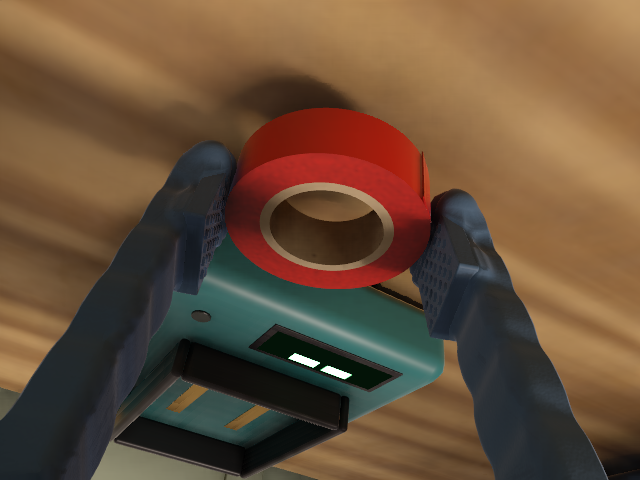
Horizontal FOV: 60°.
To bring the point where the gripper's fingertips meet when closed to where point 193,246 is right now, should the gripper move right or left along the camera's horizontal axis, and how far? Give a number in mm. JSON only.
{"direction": "left", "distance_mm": 34}

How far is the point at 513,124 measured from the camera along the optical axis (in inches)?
7.43

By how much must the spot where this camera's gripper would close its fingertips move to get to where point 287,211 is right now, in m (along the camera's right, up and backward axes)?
(-0.013, 0.001, -0.010)

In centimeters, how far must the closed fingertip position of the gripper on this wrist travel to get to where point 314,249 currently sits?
1.5

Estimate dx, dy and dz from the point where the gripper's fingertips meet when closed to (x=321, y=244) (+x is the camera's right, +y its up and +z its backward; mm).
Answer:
(-2, -10, -10)

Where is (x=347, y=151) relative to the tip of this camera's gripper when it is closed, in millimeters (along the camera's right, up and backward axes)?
(5, 15, 31)

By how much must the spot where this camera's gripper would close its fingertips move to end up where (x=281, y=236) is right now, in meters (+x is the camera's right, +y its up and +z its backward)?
(-0.015, -0.007, -0.002)

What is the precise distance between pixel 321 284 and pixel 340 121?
6.1cm

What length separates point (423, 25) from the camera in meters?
0.165

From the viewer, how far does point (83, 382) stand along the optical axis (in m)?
0.088

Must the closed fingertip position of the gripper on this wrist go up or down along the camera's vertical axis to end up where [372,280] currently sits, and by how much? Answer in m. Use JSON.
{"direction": "down", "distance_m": 0.022}

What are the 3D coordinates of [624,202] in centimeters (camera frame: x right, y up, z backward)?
(11.6, 1.4, -21.1)

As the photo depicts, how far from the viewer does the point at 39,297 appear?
31.2cm

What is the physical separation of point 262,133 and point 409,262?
6.1 cm

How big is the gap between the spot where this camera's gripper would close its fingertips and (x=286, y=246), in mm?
17

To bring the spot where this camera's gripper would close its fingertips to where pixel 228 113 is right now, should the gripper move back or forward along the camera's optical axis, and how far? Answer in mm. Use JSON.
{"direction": "forward", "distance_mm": 21}

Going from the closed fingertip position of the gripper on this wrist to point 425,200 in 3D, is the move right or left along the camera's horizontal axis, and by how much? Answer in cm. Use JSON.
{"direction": "right", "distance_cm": 2.7}

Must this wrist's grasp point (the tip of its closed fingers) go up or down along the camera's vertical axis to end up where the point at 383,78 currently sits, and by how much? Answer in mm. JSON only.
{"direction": "up", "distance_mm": 44}

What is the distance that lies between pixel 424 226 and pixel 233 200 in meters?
0.056

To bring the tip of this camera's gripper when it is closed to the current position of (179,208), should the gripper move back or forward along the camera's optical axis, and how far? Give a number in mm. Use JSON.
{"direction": "back", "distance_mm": 40}
